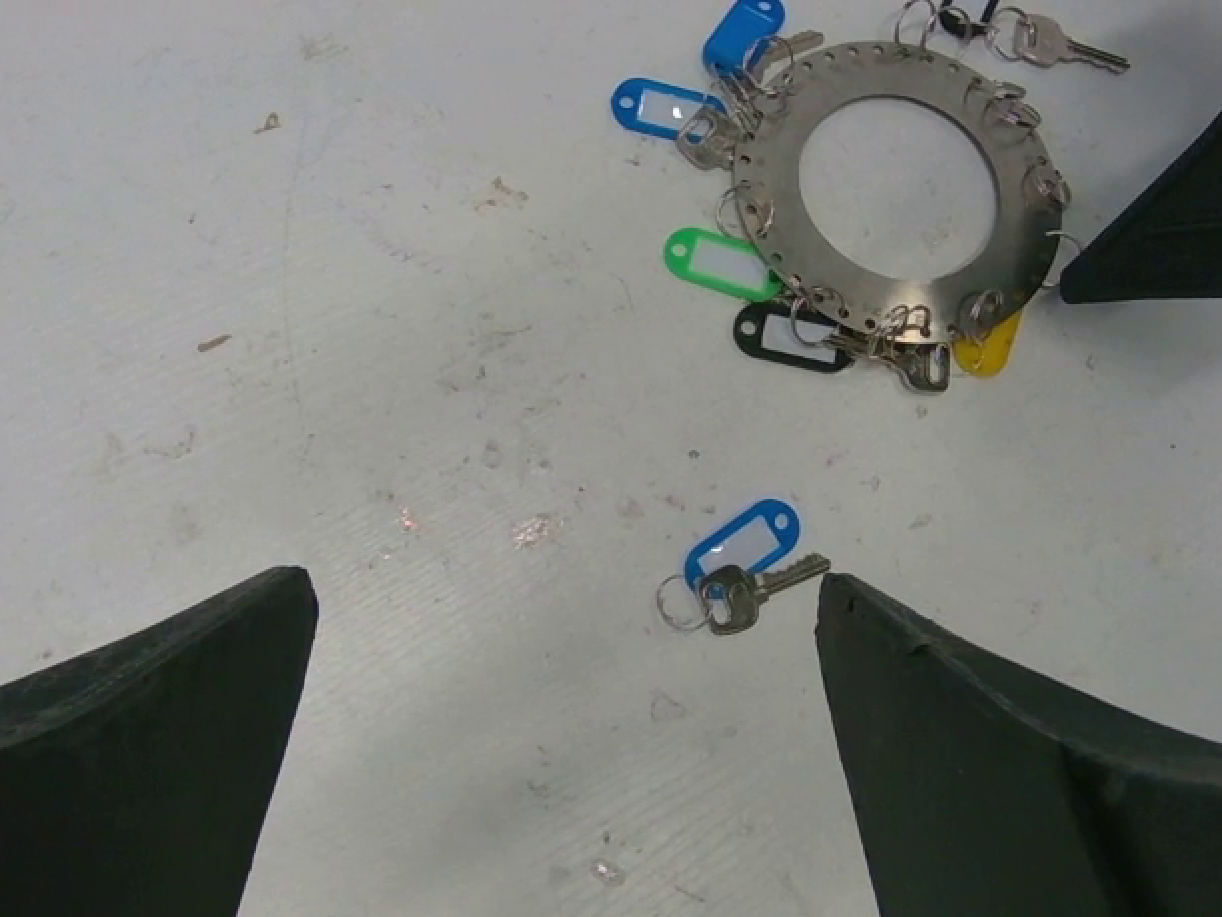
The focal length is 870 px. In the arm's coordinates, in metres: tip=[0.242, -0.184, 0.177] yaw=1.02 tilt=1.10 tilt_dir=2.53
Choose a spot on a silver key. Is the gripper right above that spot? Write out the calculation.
Silver key: pixel (735, 590)
Where the gripper would land: (533, 634)
Gap right in the image: about 0.074 m
Gap up in the image: about 0.016 m
Image right, in the arm's axes = (cos(yaw), sin(yaw)) = (cos(1.02), sin(1.02)) = (0.523, 0.852)
Image up, in the arm's axes = (-sin(yaw), cos(yaw)) = (-0.852, 0.523)
Move = gap right * image right + gap up * image up = 0.074 * (0.523, 0.852) + 0.016 * (-0.852, 0.523) = (0.025, 0.071) m
New position = tip + move = (0.242, -0.184) + (0.025, 0.071) = (0.267, -0.113) m
Distance to move = sqrt(0.025^2 + 0.071^2) = 0.075 m
Lined up (within 0.02 m)? 0.075 >= 0.02, so no
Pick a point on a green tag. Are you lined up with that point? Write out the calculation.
Green tag: pixel (711, 260)
Where the gripper would land: (533, 634)
Gap right in the image: about 0.068 m
Gap up in the image: about 0.147 m
Image right, in the arm's axes = (cos(yaw), sin(yaw)) = (cos(1.02), sin(1.02)) = (0.523, 0.852)
Image up, in the arm's axes = (-sin(yaw), cos(yaw)) = (-0.852, 0.523)
Move = gap right * image right + gap up * image up = 0.068 * (0.523, 0.852) + 0.147 * (-0.852, 0.523) = (-0.090, 0.135) m
New position = tip + move = (0.242, -0.184) + (-0.090, 0.135) = (0.152, -0.049) m
Distance to move = sqrt((-0.090)^2 + 0.135^2) = 0.162 m
Lined up (within 0.02 m)? 0.162 >= 0.02, so no
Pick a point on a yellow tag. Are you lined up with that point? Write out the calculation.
Yellow tag: pixel (981, 358)
Where the gripper would land: (533, 634)
Gap right in the image: about 0.177 m
Gap up in the image: about 0.110 m
Image right, in the arm's axes = (cos(yaw), sin(yaw)) = (cos(1.02), sin(1.02)) = (0.523, 0.852)
Image up, in the arm's axes = (-sin(yaw), cos(yaw)) = (-0.852, 0.523)
Move = gap right * image right + gap up * image up = 0.177 * (0.523, 0.852) + 0.110 * (-0.852, 0.523) = (-0.001, 0.208) m
New position = tip + move = (0.242, -0.184) + (-0.001, 0.208) = (0.241, 0.024) m
Distance to move = sqrt((-0.001)^2 + 0.208^2) = 0.208 m
Lined up (within 0.02 m)? 0.208 >= 0.02, so no
